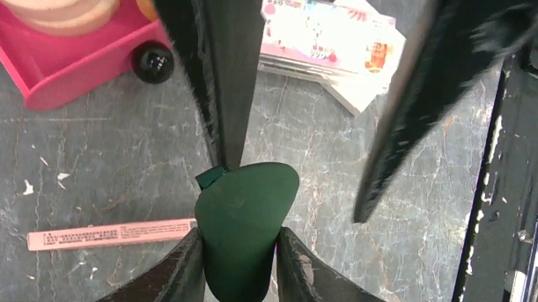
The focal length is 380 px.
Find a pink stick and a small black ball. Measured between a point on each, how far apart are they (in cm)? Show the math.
Pink stick: at (108, 235), depth ≈ 26.1 cm
Small black ball: at (153, 62), depth ≈ 26.6 cm
Offset in the image plane ≈ 12.4 cm
Depth offset = 26.6 - 26.1 = 0.5 cm
Total distance = √(offset in the image plane² + depth offset²) = √(12.4² + 0.5²) = 12.4 cm
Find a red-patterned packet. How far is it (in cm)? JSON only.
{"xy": [323, 31], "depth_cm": 29.4}
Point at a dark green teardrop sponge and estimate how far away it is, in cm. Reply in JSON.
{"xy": [246, 223], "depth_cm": 12.0}
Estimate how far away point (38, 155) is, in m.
0.28
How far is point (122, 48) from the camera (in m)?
0.26
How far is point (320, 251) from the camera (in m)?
0.31
